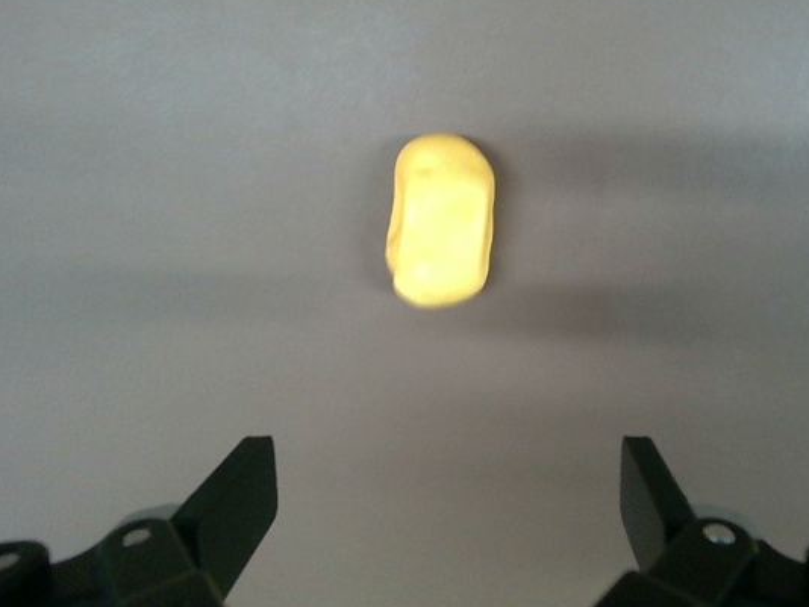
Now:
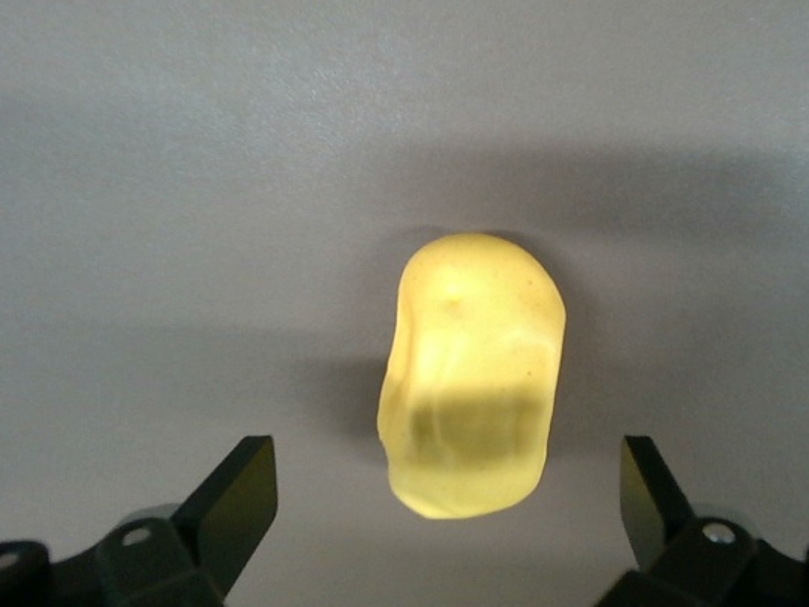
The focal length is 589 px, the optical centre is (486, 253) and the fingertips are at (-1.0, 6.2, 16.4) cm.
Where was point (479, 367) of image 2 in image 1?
[442, 206]
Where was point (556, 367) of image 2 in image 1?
[486, 203]
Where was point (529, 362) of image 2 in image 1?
[470, 200]
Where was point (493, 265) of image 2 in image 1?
[448, 147]
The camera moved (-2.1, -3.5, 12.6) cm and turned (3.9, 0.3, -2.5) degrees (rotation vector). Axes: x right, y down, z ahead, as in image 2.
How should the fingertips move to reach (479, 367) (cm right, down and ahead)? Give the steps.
In image 1: (442, 206)
Lens distortion: small
Corrected for the turn = (442, 206) rotated by (-3.9, -0.3, 2.5) degrees = (440, 244)
Disparity in y = 244 − 367 = -123 px
Pixels from centre = 244 − 253 = -9 px
Depth = (focal length × move down − pixels from centre × move ahead) / disparity = (589 × (-3.5) − (-9) × 12.6) / (-123) = (-2061.5 − (-113.4)) / (-123) = -1948.1 / (-123) = 15.8 cm
Right of the camera = (x − centre x) × depth / focal length = (479 − 486) × 15.8 / 589 = -0.2 cm
Down from the camera = (y − centre y) × depth / focal length = (367 − 253) × 15.8 / 589 = 3.1 cm
Offset = (right, down, depth) − fingertips = (-0.2, 3.1, 15.8) − (-1.0, 6.2, 16.4) = (0.8, -3.1, -0.6) cm
Would closing now pinch that exact spot? no
